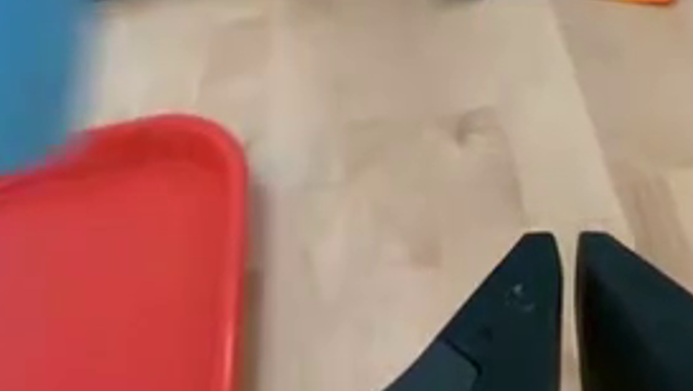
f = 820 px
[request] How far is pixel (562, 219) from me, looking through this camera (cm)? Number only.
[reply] 40.0
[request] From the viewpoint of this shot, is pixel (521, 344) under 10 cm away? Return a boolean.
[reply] True
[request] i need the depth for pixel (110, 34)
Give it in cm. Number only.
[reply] 61.1
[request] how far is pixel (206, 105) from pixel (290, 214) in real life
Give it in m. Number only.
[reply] 0.116
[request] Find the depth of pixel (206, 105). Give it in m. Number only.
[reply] 0.534
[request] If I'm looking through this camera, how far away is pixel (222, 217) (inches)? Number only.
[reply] 18.4
